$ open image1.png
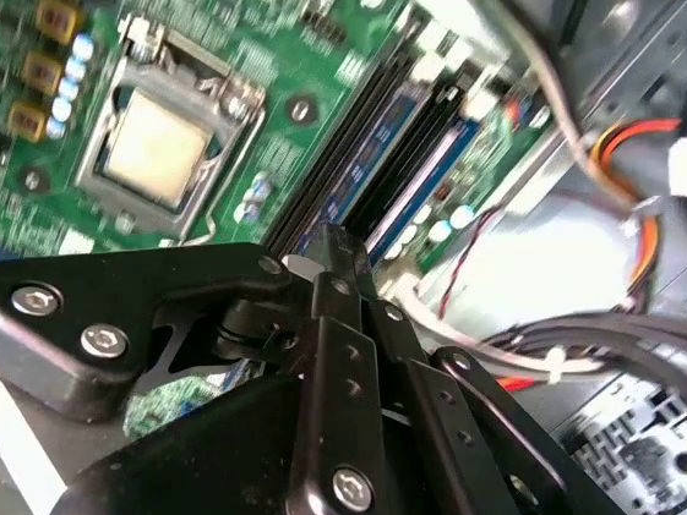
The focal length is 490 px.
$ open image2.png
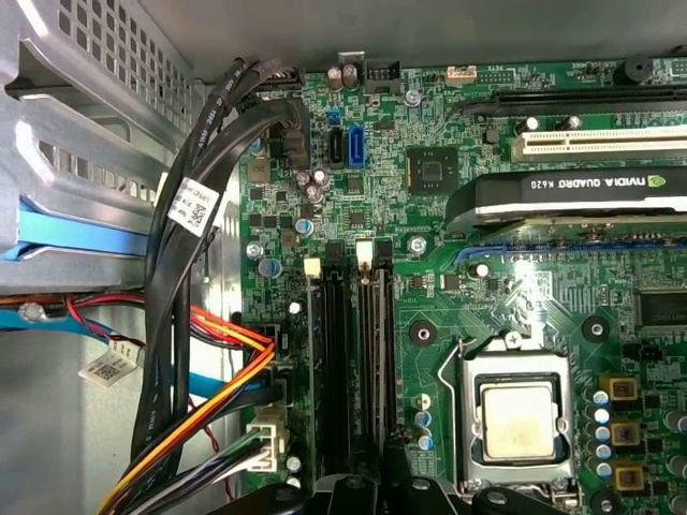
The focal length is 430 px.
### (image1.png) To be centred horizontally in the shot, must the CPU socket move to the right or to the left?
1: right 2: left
1: right

